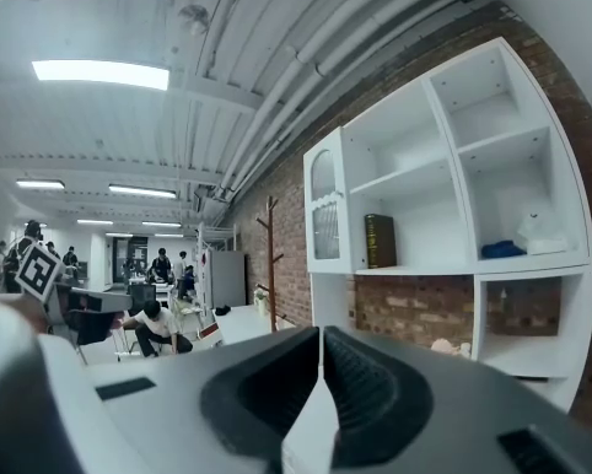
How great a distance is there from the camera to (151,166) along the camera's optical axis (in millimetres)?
2671

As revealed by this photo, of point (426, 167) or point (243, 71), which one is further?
point (243, 71)

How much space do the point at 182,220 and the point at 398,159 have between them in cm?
485.6

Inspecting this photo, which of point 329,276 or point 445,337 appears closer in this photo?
point 445,337

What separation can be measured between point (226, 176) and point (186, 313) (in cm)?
243.2

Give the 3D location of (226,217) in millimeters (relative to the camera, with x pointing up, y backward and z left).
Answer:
(472, -4569, 1741)

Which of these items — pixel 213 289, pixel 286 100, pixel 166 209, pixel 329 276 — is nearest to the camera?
pixel 329 276

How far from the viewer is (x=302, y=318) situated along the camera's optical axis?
153.5 cm

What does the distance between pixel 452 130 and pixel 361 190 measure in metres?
0.38

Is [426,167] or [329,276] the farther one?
[329,276]

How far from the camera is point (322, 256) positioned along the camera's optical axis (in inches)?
32.86

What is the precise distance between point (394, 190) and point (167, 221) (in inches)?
194.54

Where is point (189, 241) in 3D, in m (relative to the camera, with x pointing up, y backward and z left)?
(-0.113, -4.690, 2.830)

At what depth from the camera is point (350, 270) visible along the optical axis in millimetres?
671

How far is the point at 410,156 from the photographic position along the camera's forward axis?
69.7 cm

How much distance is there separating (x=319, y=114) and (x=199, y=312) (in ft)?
11.82

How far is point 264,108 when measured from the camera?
4.396 feet

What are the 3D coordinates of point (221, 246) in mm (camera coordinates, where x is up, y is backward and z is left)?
(-218, -4349, 1776)

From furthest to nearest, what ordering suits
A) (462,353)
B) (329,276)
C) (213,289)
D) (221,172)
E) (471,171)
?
(221,172) > (213,289) > (329,276) > (471,171) > (462,353)

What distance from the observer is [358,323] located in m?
1.01

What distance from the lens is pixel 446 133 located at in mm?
384

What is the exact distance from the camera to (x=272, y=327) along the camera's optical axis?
1070 mm

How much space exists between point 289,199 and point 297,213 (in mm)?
228
